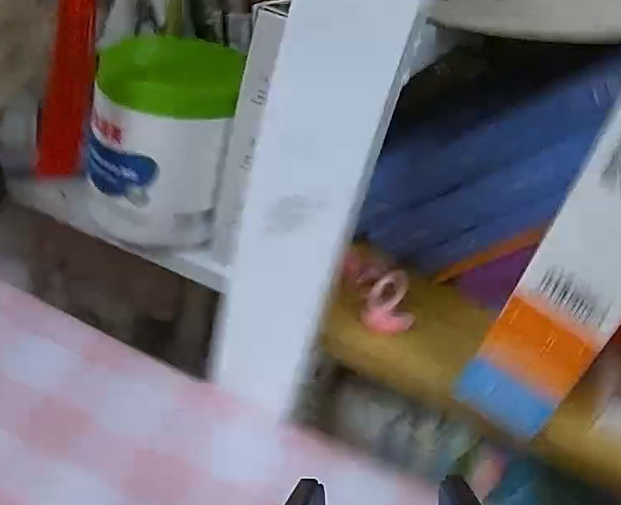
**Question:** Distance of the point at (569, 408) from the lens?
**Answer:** 24.0 centimeters

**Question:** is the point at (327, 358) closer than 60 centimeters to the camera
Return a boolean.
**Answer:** true

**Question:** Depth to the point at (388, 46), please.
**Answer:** 17.7 centimeters

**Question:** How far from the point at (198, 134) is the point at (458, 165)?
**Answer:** 12.1 centimeters

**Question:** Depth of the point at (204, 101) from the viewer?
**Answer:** 27.8 centimeters

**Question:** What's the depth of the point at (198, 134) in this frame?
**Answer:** 28.5 centimeters

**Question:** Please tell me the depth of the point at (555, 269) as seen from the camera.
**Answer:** 20.3 centimeters

